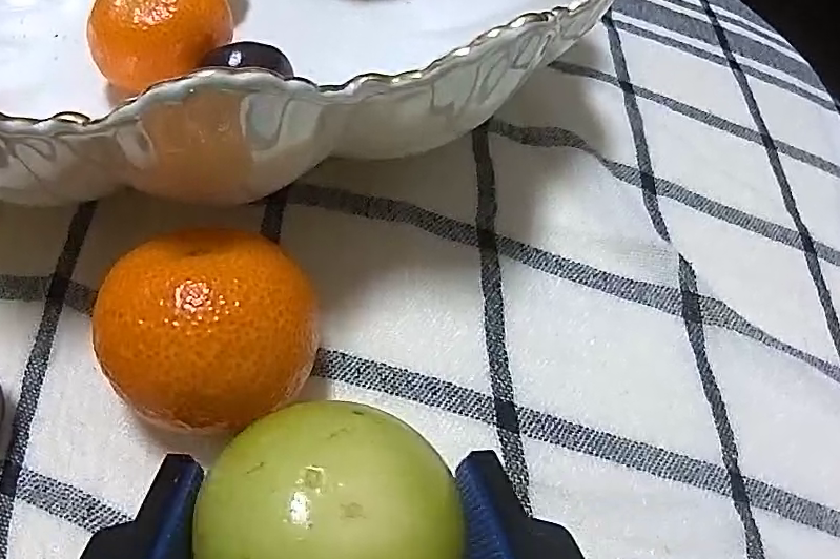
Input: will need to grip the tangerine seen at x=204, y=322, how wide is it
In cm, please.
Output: 4.6
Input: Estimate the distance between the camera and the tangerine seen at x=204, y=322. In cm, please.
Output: 12.1
